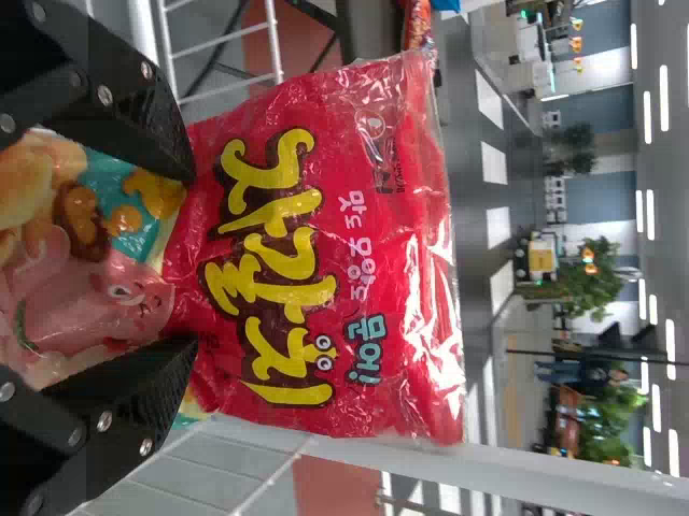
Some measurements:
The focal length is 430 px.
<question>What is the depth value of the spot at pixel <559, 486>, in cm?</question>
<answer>16.7 cm from the camera.</answer>
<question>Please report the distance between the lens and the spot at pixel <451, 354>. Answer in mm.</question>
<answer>Somewhere near 176 mm.</answer>
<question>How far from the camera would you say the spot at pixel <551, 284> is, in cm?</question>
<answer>705.4 cm or so.</answer>
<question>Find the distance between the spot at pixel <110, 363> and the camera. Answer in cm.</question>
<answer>It's 13.3 cm away.</answer>
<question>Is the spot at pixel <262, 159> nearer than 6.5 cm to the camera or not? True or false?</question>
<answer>False</answer>
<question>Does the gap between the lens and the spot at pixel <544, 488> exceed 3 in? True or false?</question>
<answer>True</answer>
